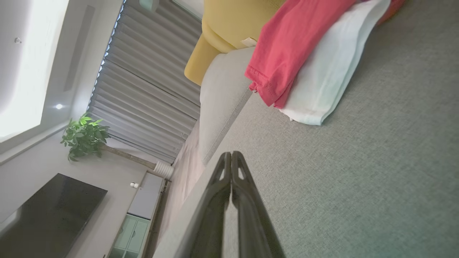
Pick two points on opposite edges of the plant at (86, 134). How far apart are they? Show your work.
Actual span ≈ 76.4 cm
Edge pixels: (75, 161), (93, 119)
Span in pixels = √((93 − 75)² + (161 − 119)²) = 46 px
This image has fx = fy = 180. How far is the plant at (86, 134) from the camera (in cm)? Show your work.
Depth = focal length × actual span / span in pixels = 180 × 76.4 / 46 = 299.0 cm
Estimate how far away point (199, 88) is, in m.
3.673
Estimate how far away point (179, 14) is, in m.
3.095
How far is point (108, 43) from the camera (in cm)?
309.2
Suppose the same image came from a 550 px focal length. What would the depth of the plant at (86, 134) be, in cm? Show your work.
Depth = focal length × actual span / span in pixels = 550 × 76.4 / 46 = 913.5 cm
